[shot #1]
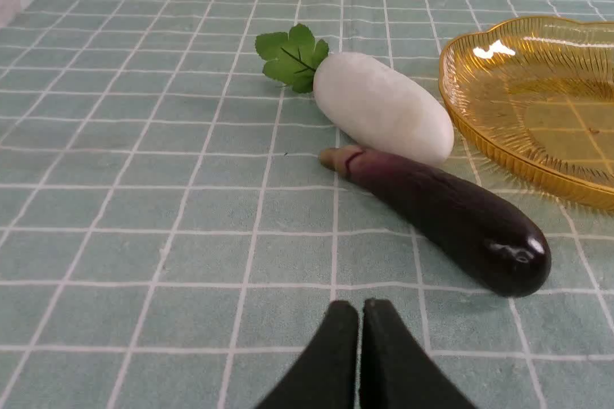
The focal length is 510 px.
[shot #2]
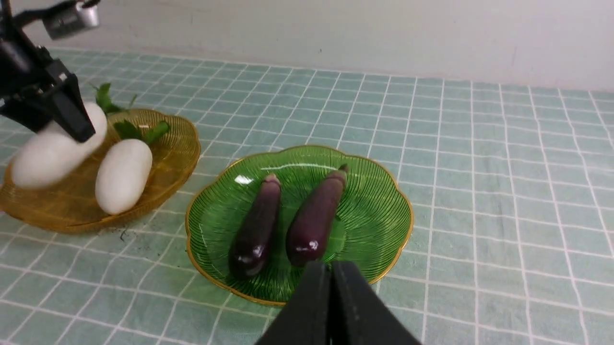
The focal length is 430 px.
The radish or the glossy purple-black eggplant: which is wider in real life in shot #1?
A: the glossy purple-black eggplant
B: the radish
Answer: B
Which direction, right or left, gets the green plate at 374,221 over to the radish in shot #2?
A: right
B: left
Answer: B
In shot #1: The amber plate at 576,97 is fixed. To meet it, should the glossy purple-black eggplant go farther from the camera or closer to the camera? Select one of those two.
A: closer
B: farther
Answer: B
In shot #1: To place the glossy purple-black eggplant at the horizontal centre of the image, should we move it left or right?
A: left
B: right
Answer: A
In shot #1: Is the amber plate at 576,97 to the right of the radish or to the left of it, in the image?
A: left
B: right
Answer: B
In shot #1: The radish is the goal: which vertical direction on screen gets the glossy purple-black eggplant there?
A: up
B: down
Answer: A
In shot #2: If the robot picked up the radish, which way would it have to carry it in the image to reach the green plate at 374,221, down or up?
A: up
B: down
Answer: B
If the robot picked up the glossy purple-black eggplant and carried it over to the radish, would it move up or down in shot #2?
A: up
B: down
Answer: A
